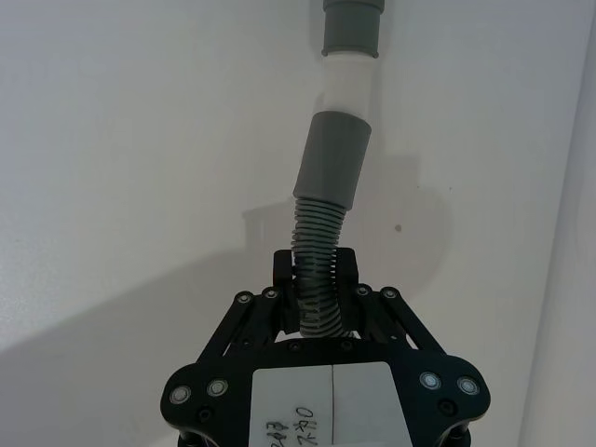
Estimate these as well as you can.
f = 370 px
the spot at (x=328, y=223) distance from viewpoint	162 mm
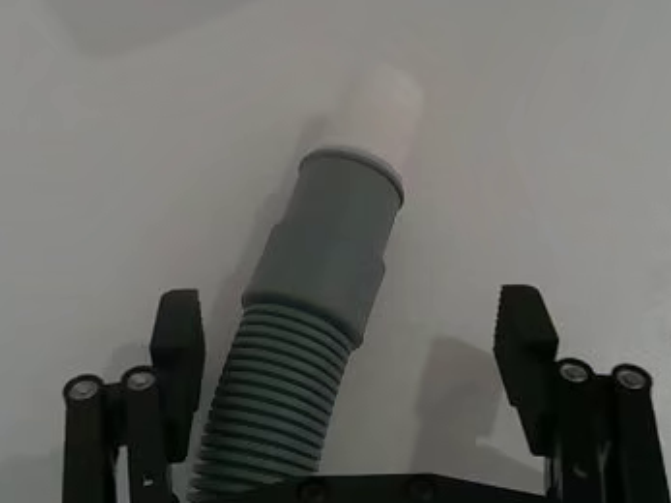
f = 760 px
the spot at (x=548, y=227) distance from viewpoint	189 mm
